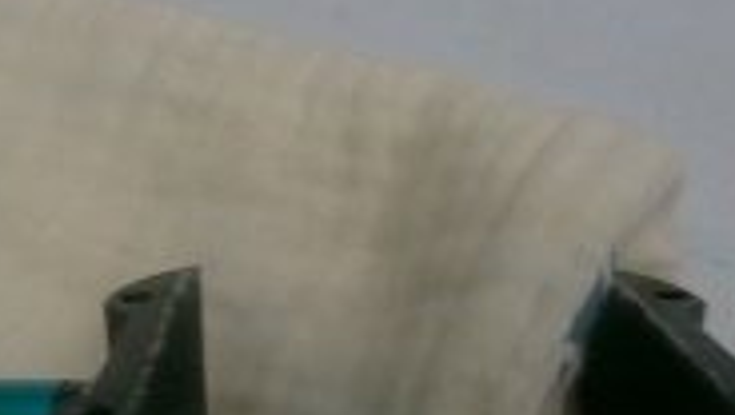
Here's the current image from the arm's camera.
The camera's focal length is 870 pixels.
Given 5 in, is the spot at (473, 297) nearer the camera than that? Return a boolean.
True
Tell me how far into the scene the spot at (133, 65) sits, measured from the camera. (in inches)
Approx. 4.4 in
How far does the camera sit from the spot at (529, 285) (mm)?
Approx. 83 mm
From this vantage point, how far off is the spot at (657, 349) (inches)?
Approx. 3.0 in
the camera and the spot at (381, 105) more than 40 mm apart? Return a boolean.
True
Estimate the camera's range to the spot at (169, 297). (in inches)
Approx. 3.2 in
